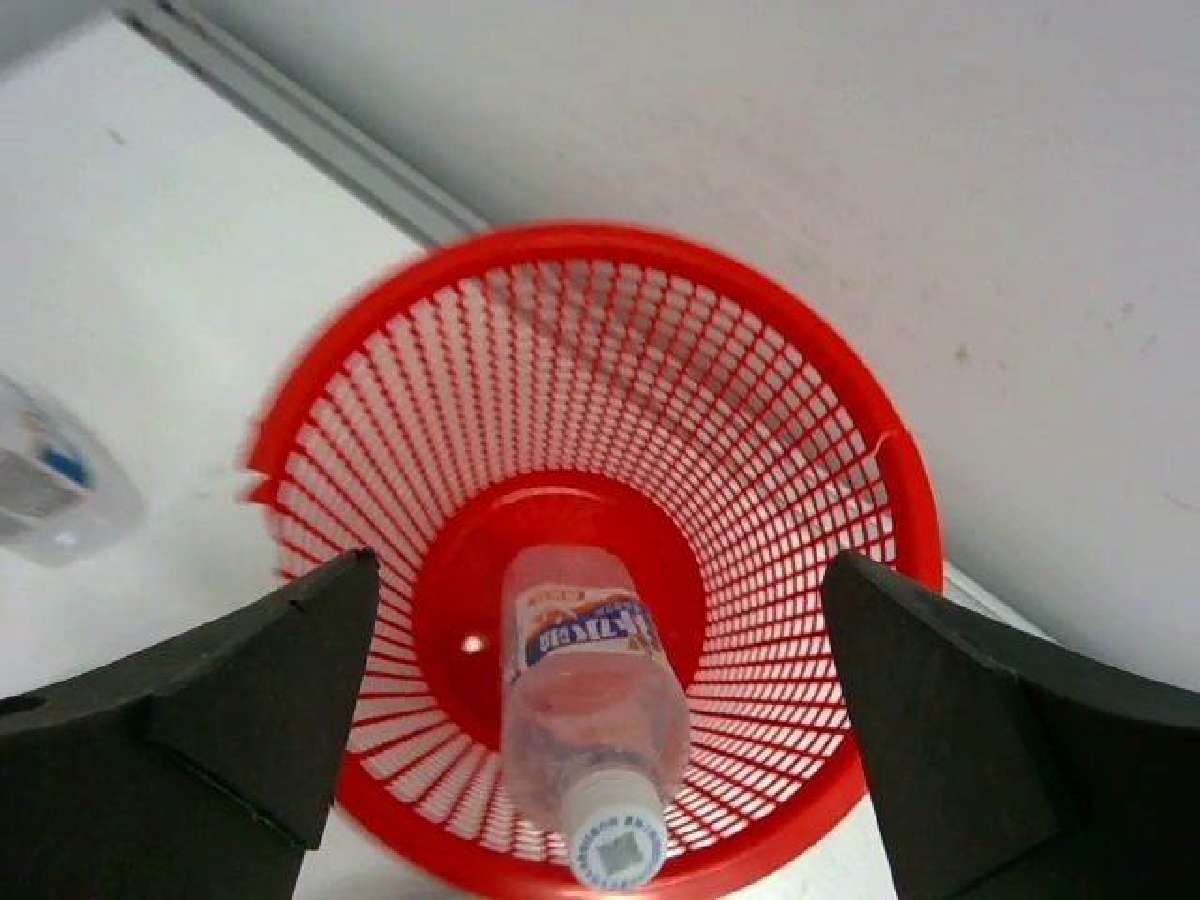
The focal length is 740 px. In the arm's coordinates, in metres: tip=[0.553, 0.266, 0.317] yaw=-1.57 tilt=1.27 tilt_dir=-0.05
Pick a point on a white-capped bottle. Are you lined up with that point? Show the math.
White-capped bottle: at (593, 741)
Where the gripper would land, going straight down: (548, 665)
Gap right in the image ≈ 0.013 m
Gap up in the image ≈ -0.029 m
Image right, in the arm's axes = (cos(yaw), sin(yaw)) = (cos(-1.57), sin(-1.57)) = (0.001, -1.000)
Image up, in the arm's axes = (-sin(yaw), cos(yaw)) = (1.000, 0.001)
Move = gap right × image right + gap up × image up = 0.013 × (0.001, -1.000) + (-0.029) × (1.000, 0.001) = (-0.029, -0.013) m
New position = tip + move = (0.553, 0.266) + (-0.029, -0.013) = (0.524, 0.253) m
Length of the move = √((-0.029)² + (-0.013)²) = 0.032 m
Lined up (within 0.02 m)? 0.032 ≥ 0.02, so no
